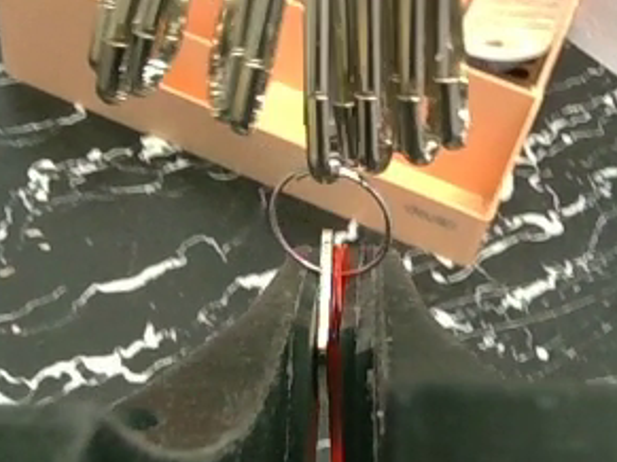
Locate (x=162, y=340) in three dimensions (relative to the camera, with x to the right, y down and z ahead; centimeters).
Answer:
(-7.2, 5.4, 43.0)

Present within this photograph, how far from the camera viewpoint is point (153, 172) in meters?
0.507

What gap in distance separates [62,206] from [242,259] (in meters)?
0.106

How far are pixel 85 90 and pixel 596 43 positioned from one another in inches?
16.04

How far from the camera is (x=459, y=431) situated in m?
0.039

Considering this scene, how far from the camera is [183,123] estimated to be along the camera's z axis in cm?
50.9

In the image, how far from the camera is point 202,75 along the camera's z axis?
50.7 cm

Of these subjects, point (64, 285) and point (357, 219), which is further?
point (357, 219)

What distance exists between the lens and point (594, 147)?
57.7cm

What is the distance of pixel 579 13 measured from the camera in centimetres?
67.7

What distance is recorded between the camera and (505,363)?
0.443 m

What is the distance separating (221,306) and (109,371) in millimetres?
66

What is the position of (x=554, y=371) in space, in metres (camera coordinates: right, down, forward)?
(0.132, 0.075, 0.444)

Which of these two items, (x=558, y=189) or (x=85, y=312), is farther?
(x=558, y=189)

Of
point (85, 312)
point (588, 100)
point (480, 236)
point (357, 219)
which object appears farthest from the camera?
point (588, 100)

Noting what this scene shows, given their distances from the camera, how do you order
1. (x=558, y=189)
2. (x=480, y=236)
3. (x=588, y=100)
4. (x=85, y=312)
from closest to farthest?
(x=85, y=312) < (x=480, y=236) < (x=558, y=189) < (x=588, y=100)

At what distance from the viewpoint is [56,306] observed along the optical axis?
1.429 ft

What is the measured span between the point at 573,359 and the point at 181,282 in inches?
8.50

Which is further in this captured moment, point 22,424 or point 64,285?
point 64,285

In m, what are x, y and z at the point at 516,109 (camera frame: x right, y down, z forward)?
(0.120, -0.070, 0.468)

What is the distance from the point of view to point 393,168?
1.738 feet

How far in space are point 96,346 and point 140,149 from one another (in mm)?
144

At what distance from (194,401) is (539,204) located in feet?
1.562
